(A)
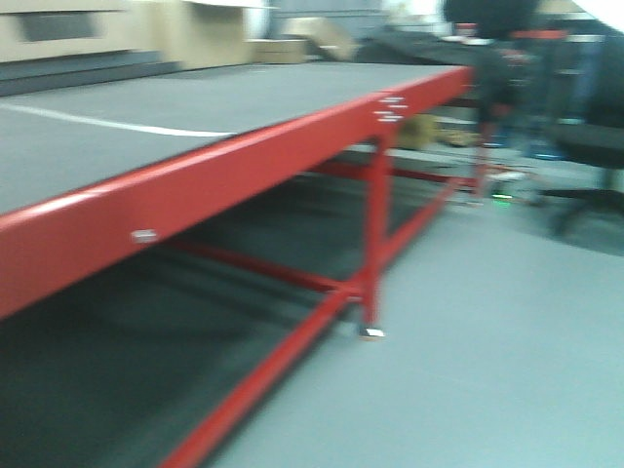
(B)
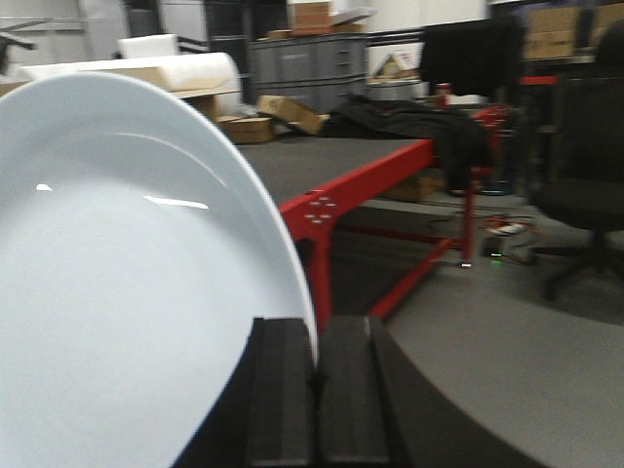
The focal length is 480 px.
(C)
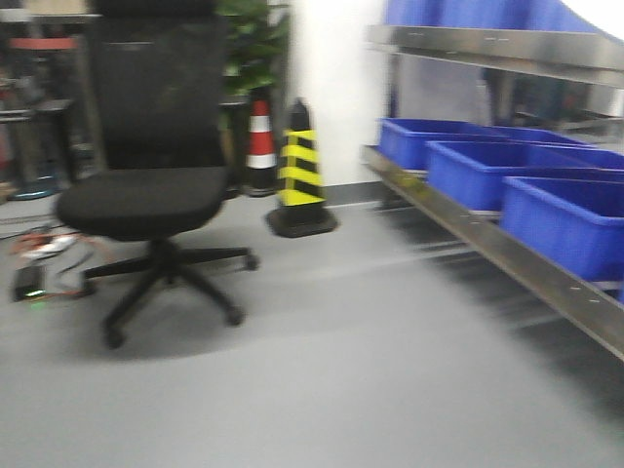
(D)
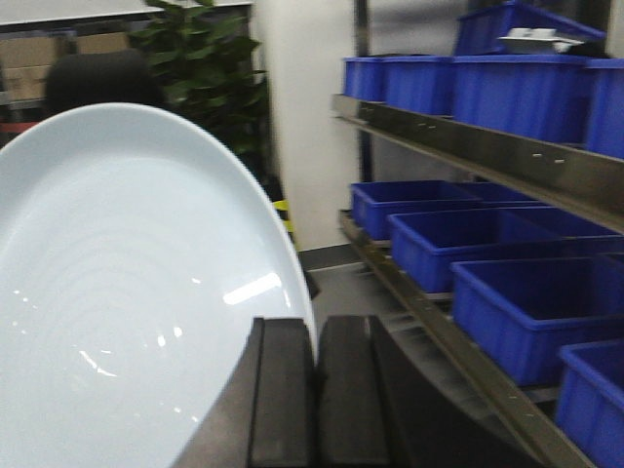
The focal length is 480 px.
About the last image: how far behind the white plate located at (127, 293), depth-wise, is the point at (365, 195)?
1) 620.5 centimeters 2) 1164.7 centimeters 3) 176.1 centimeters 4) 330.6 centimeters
3)

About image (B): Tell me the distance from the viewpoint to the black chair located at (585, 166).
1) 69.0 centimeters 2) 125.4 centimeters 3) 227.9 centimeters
3)

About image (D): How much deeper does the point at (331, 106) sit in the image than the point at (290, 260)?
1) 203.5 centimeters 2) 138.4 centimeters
1)

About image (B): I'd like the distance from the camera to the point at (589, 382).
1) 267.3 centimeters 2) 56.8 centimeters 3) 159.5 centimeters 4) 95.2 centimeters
3)

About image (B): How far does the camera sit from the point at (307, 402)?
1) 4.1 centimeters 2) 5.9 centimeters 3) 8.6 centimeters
3)

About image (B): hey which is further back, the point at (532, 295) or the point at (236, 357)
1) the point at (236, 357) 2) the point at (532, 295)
2)

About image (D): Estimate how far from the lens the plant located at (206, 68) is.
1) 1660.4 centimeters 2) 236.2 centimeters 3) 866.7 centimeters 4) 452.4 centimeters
2)

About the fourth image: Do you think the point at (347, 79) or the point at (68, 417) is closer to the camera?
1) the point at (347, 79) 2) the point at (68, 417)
2)

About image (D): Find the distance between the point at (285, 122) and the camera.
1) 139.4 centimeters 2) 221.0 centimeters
2)

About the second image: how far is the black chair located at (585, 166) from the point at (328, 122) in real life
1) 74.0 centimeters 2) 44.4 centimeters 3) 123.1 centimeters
3)

